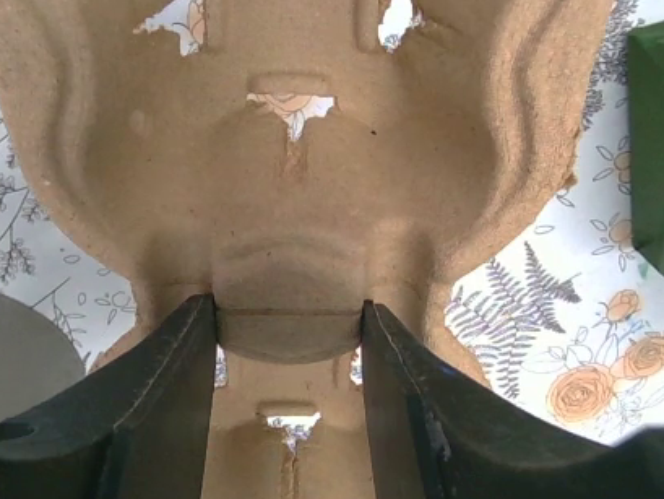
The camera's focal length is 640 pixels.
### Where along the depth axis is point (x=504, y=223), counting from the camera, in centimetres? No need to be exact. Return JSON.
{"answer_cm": 13}

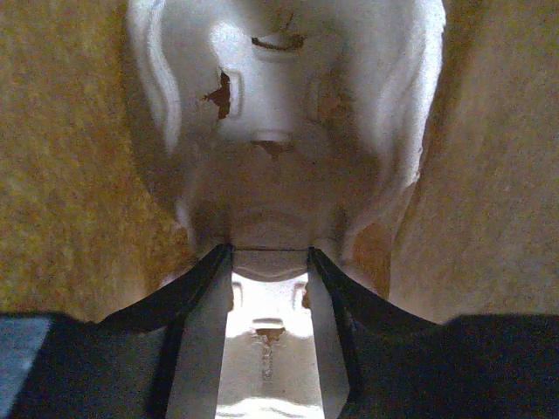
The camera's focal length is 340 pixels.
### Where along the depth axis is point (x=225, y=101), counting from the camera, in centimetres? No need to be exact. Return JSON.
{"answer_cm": 13}

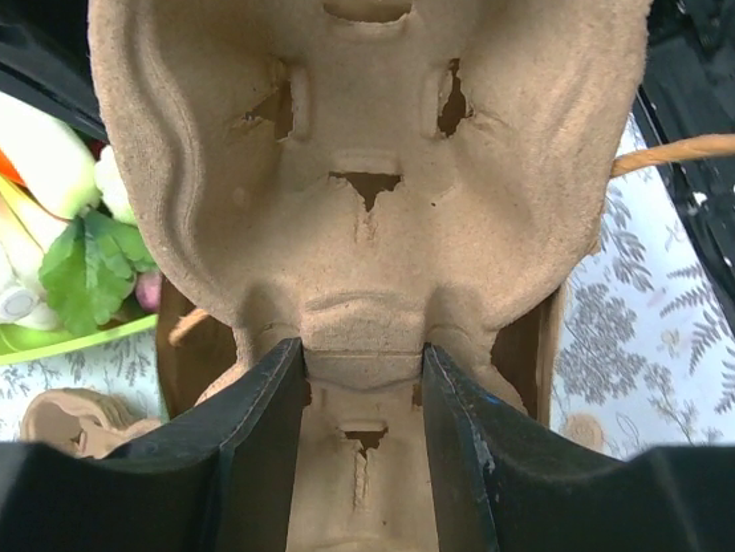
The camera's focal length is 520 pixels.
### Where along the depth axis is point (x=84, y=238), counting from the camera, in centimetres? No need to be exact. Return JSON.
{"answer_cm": 41}

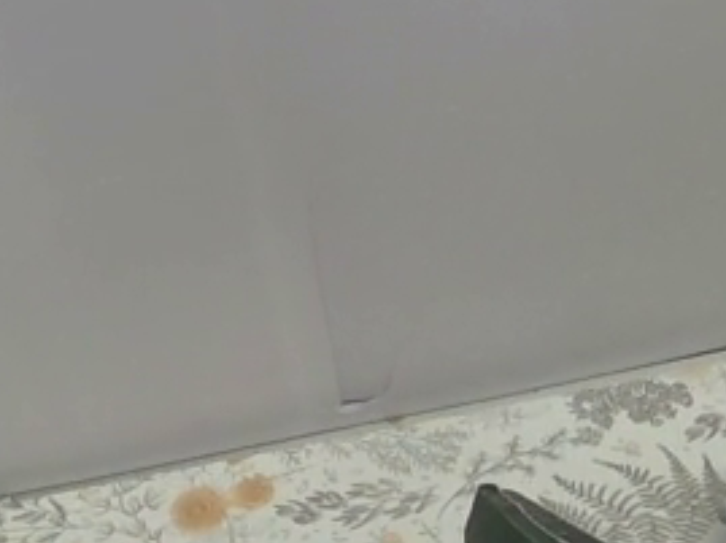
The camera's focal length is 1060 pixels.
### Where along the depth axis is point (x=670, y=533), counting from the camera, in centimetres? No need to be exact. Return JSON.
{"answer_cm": 68}

